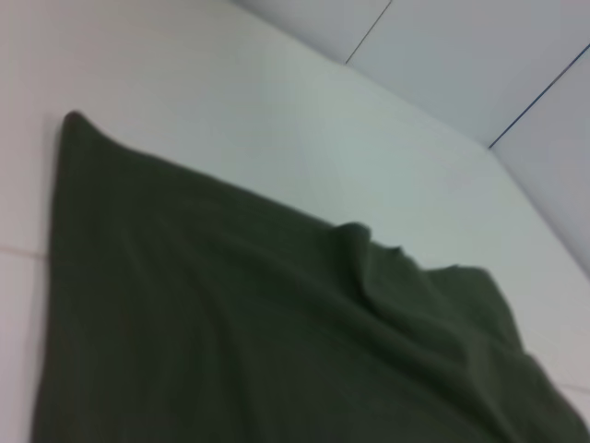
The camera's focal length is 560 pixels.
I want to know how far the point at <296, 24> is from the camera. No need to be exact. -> The camera is 87 cm from the point at <296, 24>.
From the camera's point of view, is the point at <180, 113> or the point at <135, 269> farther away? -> The point at <180, 113>, by depth.
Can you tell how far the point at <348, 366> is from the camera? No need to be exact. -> About 39 cm from the camera.
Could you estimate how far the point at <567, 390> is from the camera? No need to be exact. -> About 58 cm.
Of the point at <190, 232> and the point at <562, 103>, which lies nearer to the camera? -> That would be the point at <190, 232>.
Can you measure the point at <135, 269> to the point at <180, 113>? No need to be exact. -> approx 21 cm
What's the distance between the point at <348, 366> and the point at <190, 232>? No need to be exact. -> Around 14 cm.
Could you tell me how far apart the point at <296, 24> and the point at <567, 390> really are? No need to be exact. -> About 62 cm.
